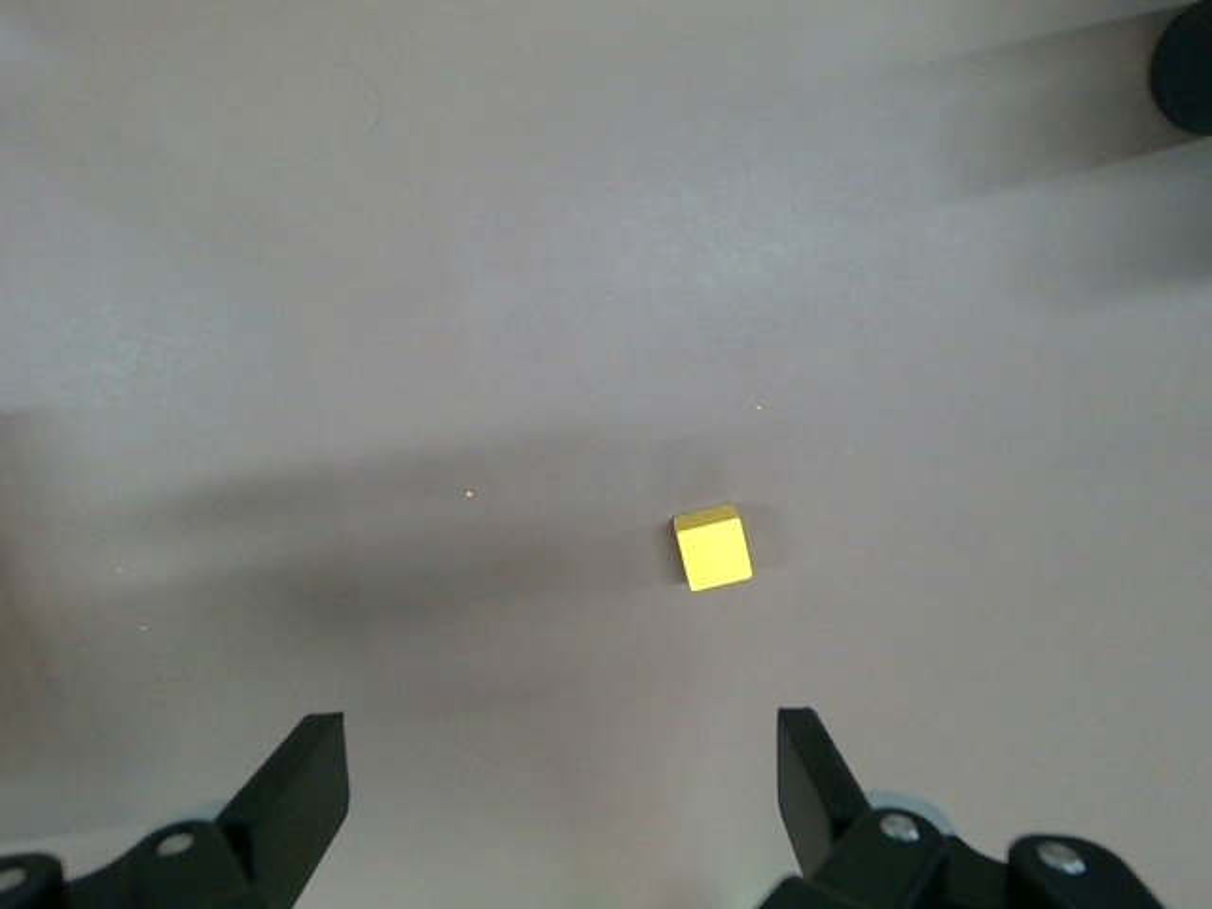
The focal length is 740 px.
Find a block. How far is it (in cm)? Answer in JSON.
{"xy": [711, 548], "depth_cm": 55.7}
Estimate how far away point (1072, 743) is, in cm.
62.6
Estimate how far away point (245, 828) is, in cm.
11.4
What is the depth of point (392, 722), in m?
0.641
